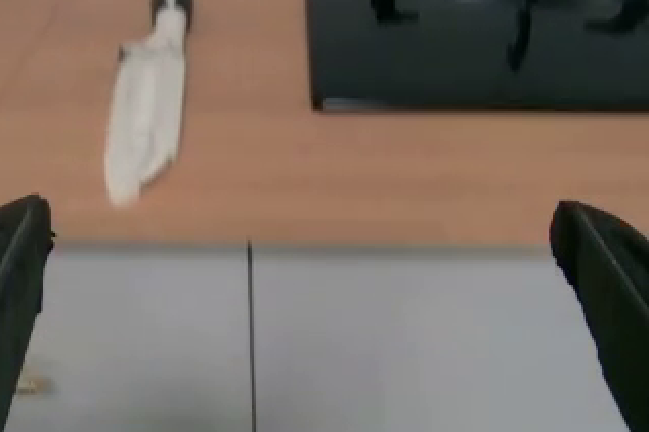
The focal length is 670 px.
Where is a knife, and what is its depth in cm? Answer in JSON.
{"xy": [150, 84], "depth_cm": 39.0}
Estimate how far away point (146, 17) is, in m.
0.482
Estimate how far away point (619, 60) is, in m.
0.439
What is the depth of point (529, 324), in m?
0.436
